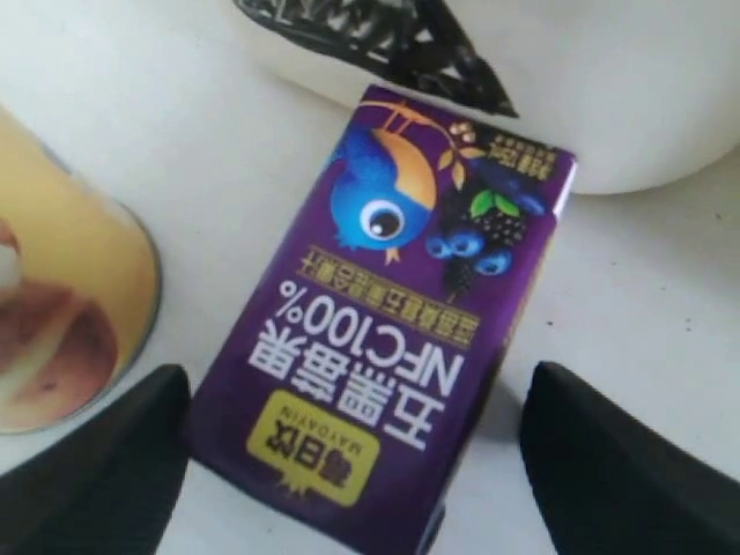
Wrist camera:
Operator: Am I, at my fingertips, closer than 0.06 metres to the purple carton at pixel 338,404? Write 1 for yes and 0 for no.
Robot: 1
